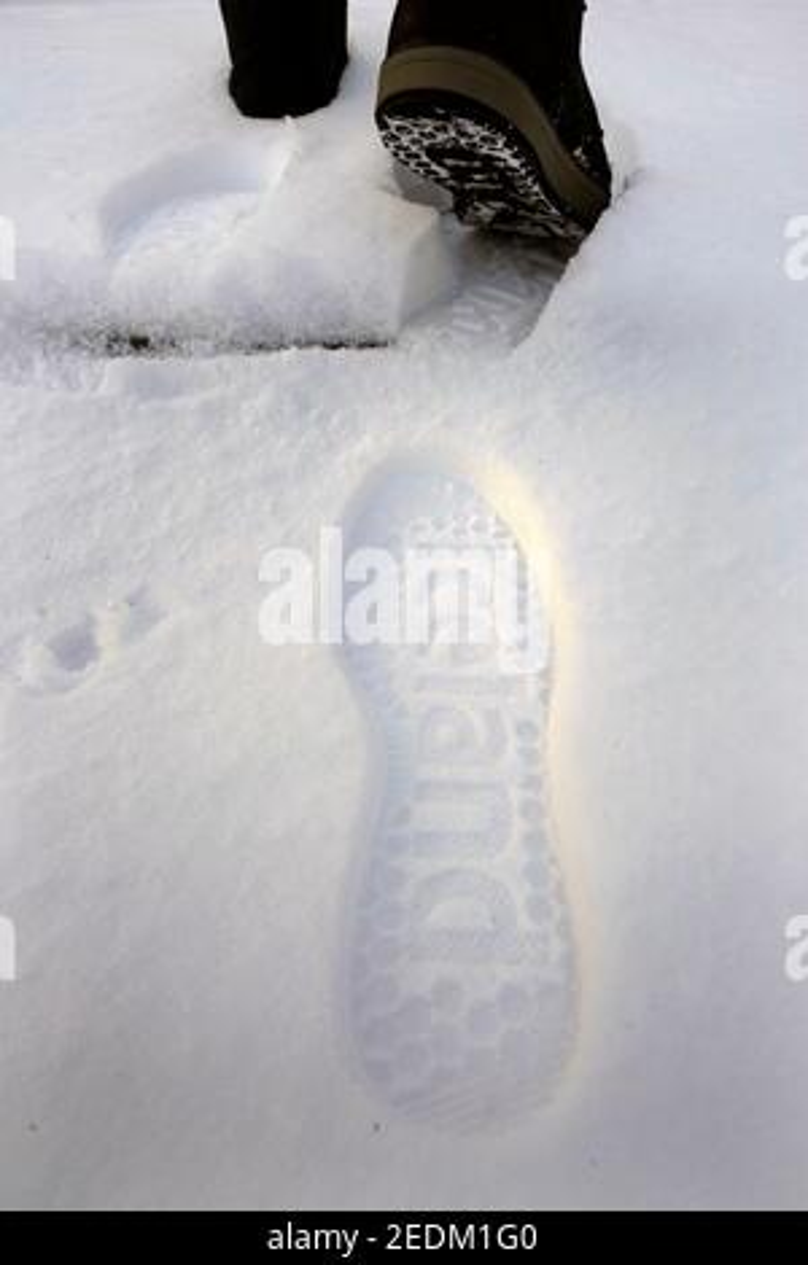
Along the camera's viewing axis, the boot sole is 0.828 meters out.
Based on the photo, the length of the footprint in snow near (459,835) is estimated at 0.263 meters.
The camera depth at the footprint in snow near (459,835) is 0.725 meters.
